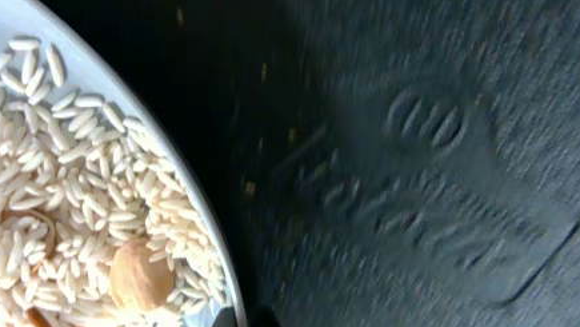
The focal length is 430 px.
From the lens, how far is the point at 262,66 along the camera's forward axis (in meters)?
0.085

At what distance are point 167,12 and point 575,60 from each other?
0.073 metres

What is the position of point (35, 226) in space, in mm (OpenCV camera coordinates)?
(-59, 14, 94)

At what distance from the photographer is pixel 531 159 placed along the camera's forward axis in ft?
0.276

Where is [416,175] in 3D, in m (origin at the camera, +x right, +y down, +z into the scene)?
(0.025, 0.002, 0.088)

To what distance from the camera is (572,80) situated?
0.079 meters

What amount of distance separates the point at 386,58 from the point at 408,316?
0.057 m

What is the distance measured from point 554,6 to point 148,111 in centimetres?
7.4

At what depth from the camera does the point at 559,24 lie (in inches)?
3.01

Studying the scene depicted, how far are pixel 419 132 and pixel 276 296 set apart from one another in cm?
4.9

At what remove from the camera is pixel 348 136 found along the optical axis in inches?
3.42

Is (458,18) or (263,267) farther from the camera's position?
(263,267)

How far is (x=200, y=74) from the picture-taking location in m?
0.087

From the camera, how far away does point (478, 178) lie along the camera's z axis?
0.086 metres

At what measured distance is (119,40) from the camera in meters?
0.087

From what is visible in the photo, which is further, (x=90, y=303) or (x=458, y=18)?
(x=90, y=303)

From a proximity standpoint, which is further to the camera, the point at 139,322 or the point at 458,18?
the point at 139,322

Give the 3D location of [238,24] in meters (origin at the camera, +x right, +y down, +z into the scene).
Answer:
(-0.010, -0.026, 0.083)

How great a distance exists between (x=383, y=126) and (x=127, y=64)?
0.053 metres

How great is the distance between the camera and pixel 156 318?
98mm
